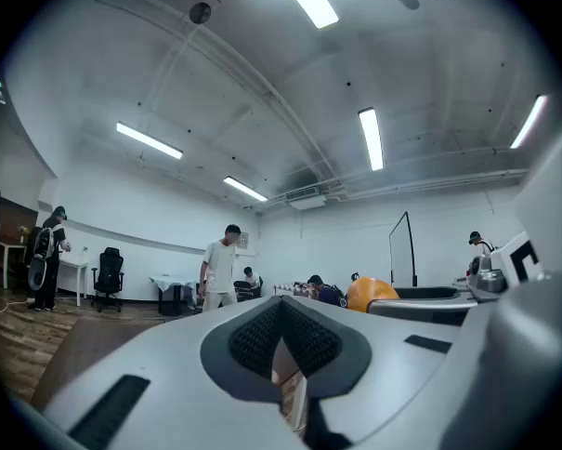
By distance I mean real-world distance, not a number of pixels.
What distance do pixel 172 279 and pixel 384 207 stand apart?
5.32m

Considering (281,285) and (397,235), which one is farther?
(281,285)

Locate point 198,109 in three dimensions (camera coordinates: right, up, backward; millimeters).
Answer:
(-1429, 2013, -1817)

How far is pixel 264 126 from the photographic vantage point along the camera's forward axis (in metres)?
2.32

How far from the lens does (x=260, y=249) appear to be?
5.18 meters

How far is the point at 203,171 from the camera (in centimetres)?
338.2

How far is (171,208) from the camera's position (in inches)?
122.57

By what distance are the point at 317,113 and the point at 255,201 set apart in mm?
3316

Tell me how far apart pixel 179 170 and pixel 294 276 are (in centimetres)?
443.5

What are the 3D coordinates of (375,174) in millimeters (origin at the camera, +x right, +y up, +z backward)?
(2504, 1340, -3204)

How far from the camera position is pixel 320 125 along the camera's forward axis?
2.24 m

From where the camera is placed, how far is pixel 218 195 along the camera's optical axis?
3999 mm

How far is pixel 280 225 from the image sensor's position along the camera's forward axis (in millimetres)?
4946

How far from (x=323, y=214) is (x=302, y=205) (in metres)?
0.72

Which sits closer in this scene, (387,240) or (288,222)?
(387,240)

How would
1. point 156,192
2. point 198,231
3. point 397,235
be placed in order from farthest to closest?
point 198,231
point 156,192
point 397,235

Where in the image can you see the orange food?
[371, 290]

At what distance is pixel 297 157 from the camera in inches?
122.05
